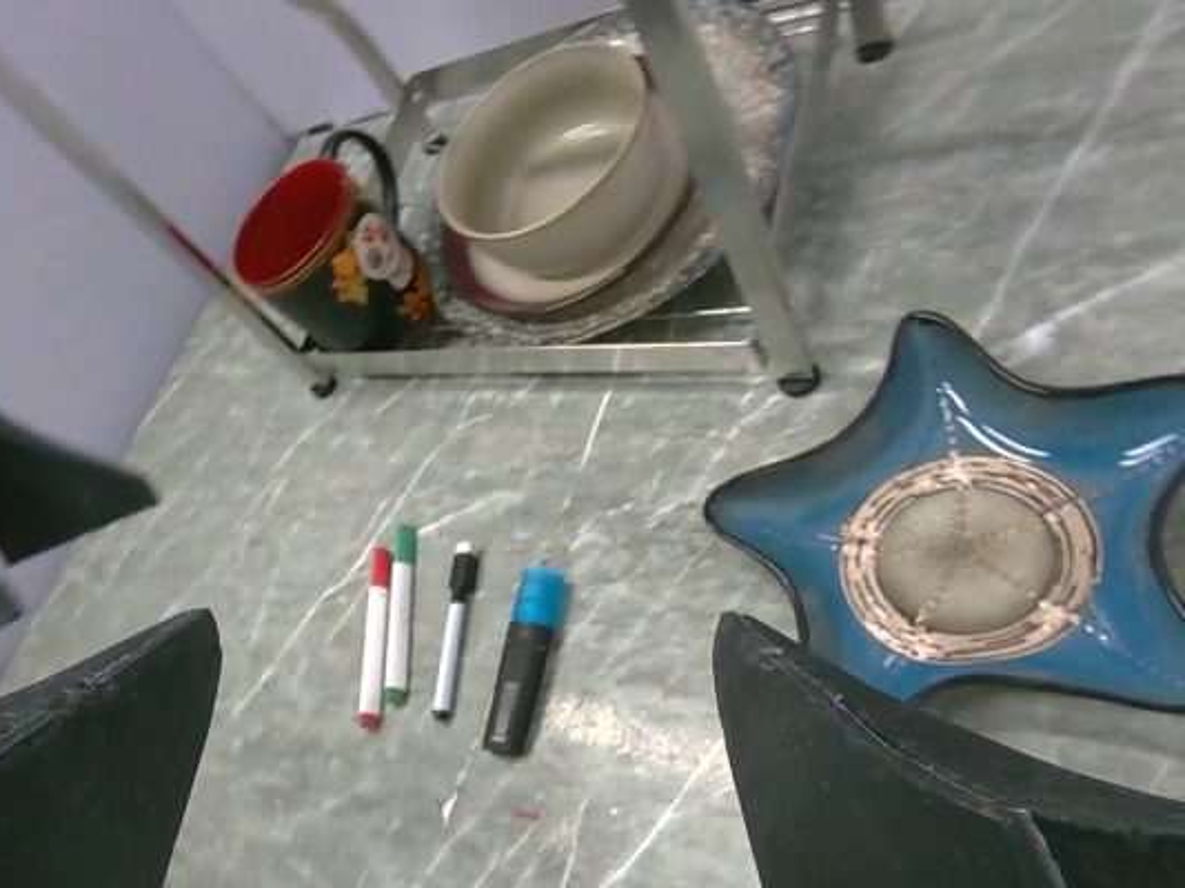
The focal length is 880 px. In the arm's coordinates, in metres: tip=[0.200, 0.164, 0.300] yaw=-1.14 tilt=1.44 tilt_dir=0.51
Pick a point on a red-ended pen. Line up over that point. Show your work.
Red-ended pen: pixel (378, 593)
Going straight down, the gripper lands at: (844, 883)
Error right in the picture ≈ -0.254 m
Error up in the picture ≈ 0.196 m
Picture right, in the arm's axes = (cos(yaw), sin(yaw)) = (cos(-1.14), sin(-1.14)) = (0.418, -0.909)
Picture up, in the arm's axes = (-sin(yaw), cos(yaw)) = (0.909, 0.418)
Move = error right × picture right + error up × picture up = -0.254 × (0.418, -0.909) + 0.196 × (0.909, 0.418) = (0.072, 0.313) m
New position = tip + move = (0.200, 0.164) + (0.072, 0.313) = (0.272, 0.477) m
Length of the move = √(0.072² + 0.313²) = 0.321 m
Already lined up (within 0.02 m)? 0.321 ≥ 0.02, so no
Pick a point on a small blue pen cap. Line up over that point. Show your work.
Small blue pen cap: pixel (542, 587)
Going straight down, the gripper lands at: (844, 883)
Error right in the picture ≈ -0.129 m
Error up in the picture ≈ 0.165 m
Picture right, in the arm's axes = (cos(yaw), sin(yaw)) = (cos(-1.14), sin(-1.14)) = (0.418, -0.909)
Picture up, in the arm's axes = (-sin(yaw), cos(yaw)) = (0.909, 0.418)
Move = error right × picture right + error up × picture up = -0.129 × (0.418, -0.909) + 0.165 × (0.909, 0.418) = (0.096, 0.186) m
New position = tip + move = (0.200, 0.164) + (0.096, 0.186) = (0.296, 0.350) m
Length of the move = √(0.096² + 0.186²) = 0.209 m
Already lined up (within 0.02 m)? 0.209 ≥ 0.02, so no
